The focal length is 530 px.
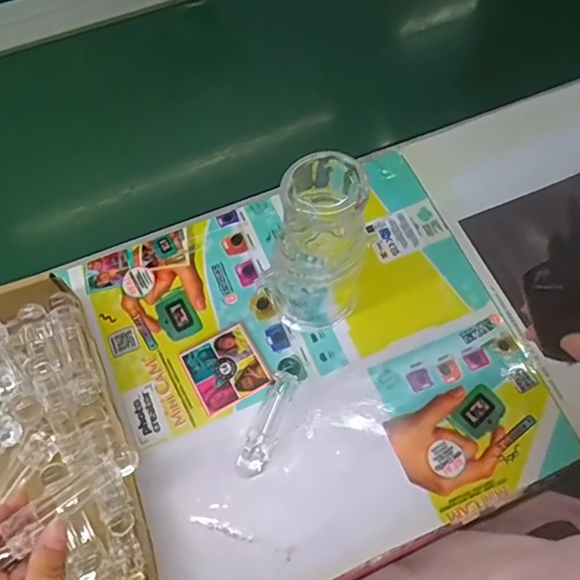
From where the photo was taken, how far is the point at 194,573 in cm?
39.3

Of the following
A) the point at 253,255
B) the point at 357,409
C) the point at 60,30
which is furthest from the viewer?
the point at 60,30

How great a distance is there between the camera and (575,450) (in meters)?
0.423

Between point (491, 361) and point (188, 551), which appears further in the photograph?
point (491, 361)

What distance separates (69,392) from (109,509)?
95 mm

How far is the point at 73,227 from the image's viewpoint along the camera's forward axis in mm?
1022

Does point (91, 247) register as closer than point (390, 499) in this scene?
No

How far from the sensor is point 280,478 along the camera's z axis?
0.418m

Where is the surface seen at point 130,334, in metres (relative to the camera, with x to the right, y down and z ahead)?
(-0.140, 0.039, 0.464)

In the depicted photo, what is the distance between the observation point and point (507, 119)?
1.994 feet

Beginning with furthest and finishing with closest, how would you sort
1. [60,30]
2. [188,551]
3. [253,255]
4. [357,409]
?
[60,30]
[253,255]
[357,409]
[188,551]

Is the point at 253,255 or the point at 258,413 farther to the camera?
the point at 253,255

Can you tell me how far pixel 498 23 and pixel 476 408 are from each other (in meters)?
0.877

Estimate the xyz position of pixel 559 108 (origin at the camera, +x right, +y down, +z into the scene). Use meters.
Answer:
(0.267, -0.179, 0.524)

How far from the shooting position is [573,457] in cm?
42.0

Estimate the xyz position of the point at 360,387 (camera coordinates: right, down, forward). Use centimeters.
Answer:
(5.9, 8.2, 44.6)

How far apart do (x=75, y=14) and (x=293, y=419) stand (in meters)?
0.644

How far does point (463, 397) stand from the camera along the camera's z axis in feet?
1.450

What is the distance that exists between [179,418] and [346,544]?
164 mm

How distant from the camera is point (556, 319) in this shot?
11.22 inches

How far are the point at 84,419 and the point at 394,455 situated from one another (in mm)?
245

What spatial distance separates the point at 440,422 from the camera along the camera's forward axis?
0.434 metres

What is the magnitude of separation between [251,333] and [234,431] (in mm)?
86
